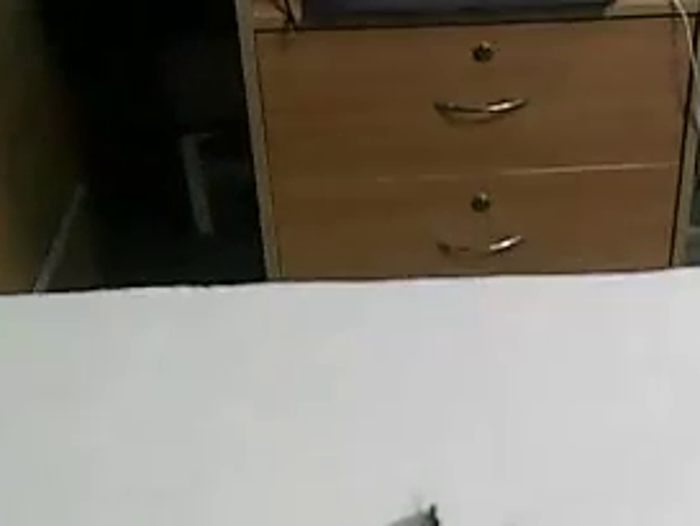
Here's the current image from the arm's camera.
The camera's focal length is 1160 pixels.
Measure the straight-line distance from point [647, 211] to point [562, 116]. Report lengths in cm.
17.6 cm
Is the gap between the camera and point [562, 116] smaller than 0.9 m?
nope
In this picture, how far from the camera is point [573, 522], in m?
0.388 m
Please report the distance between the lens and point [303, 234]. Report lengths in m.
1.350 m
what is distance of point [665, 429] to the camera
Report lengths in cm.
42.0 cm
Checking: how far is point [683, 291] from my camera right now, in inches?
19.0 in
